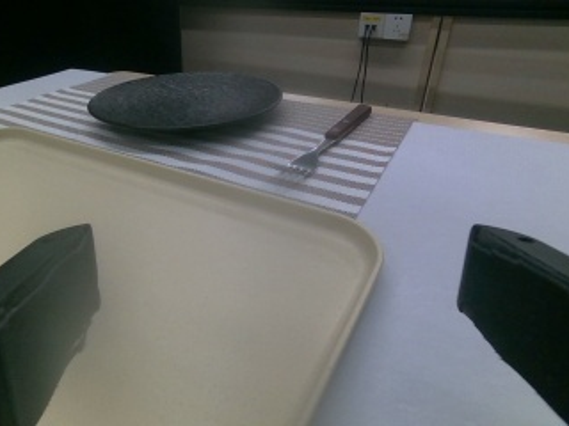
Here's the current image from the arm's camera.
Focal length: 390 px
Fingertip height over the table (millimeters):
71
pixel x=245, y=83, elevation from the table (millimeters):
22
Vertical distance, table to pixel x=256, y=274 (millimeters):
0
